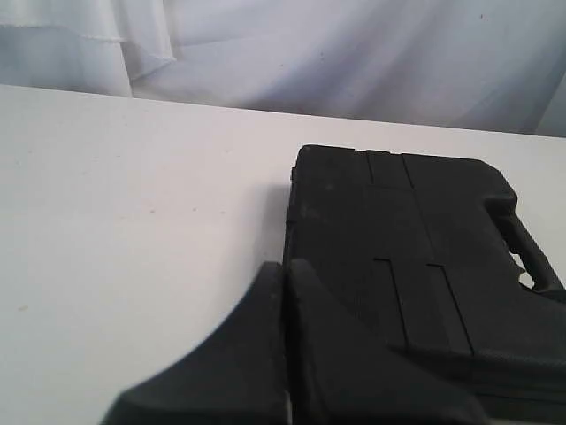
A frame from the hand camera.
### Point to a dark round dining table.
No dark round dining table in view, so I can't say.

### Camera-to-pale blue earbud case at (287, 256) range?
The camera can't see the pale blue earbud case from here.

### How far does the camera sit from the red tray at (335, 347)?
This image doesn't seem to have a red tray in it.

